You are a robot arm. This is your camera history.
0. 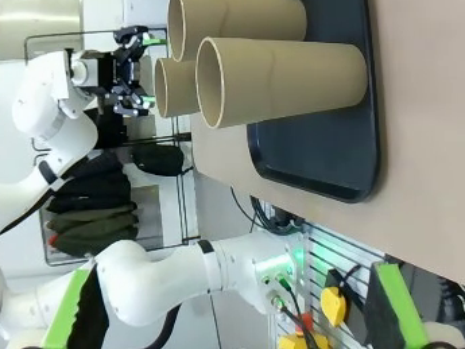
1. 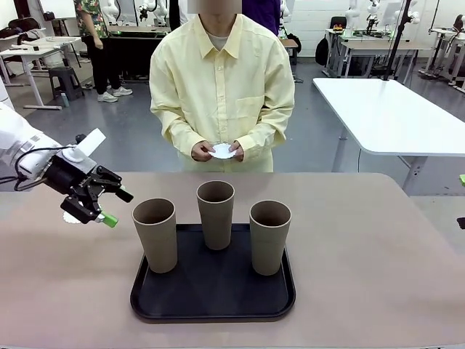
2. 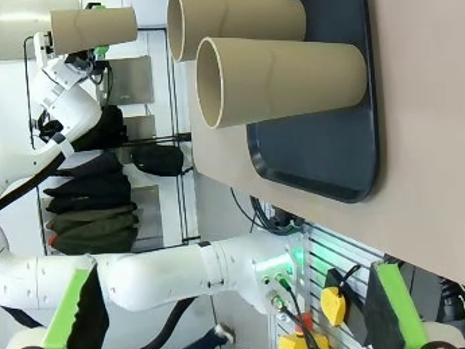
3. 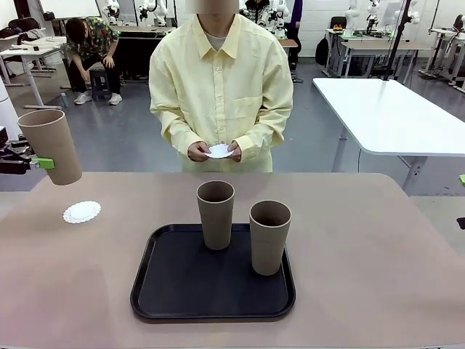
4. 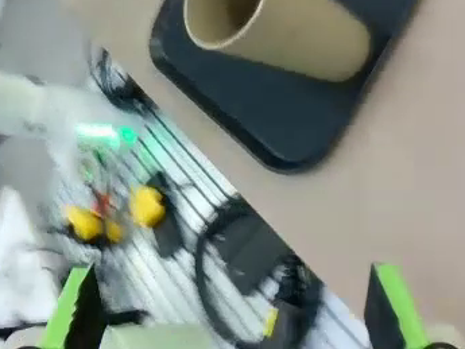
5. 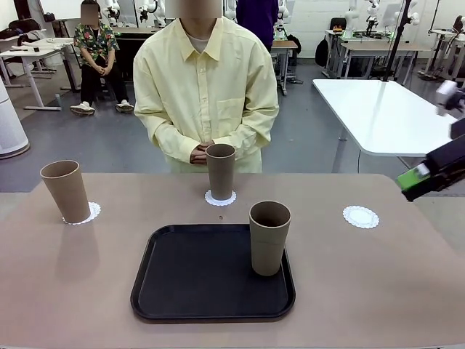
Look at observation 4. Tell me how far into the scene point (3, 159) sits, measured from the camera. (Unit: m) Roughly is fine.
3.20 meters
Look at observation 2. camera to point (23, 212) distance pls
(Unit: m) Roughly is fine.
3.93 meters
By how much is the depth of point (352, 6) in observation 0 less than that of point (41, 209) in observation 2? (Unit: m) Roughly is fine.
3.49 meters
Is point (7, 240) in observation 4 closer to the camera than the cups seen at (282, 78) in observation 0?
no
